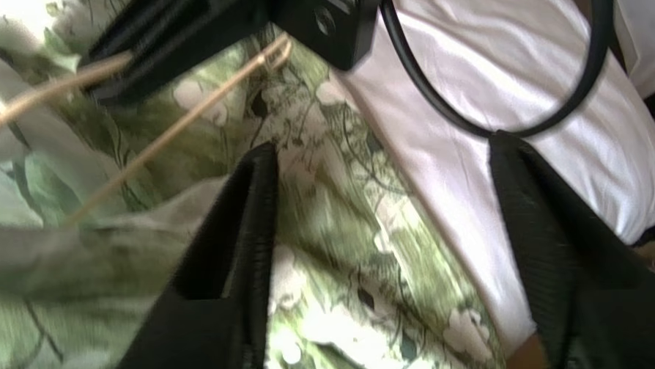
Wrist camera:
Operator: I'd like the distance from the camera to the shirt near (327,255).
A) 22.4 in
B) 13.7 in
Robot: B) 13.7 in
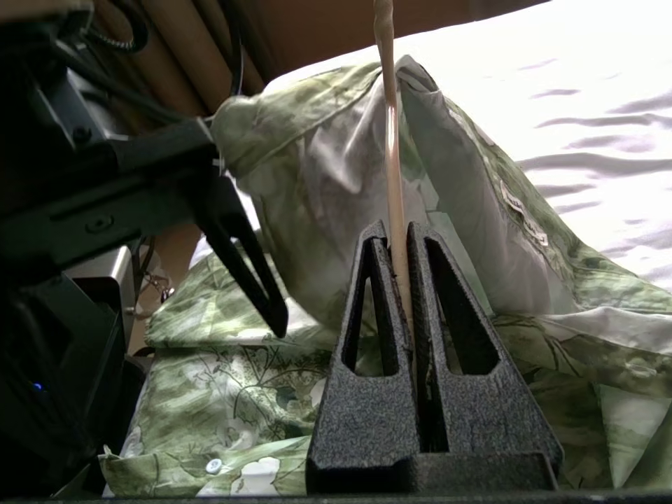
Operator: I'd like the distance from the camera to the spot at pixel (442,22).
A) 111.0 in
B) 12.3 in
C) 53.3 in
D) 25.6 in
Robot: C) 53.3 in
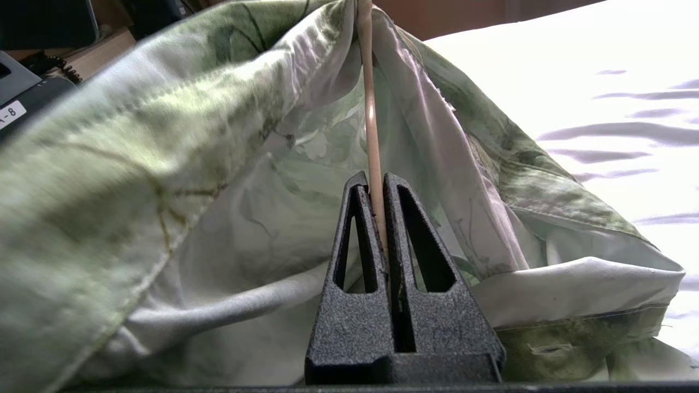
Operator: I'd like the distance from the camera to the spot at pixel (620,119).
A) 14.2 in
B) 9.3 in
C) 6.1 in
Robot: A) 14.2 in
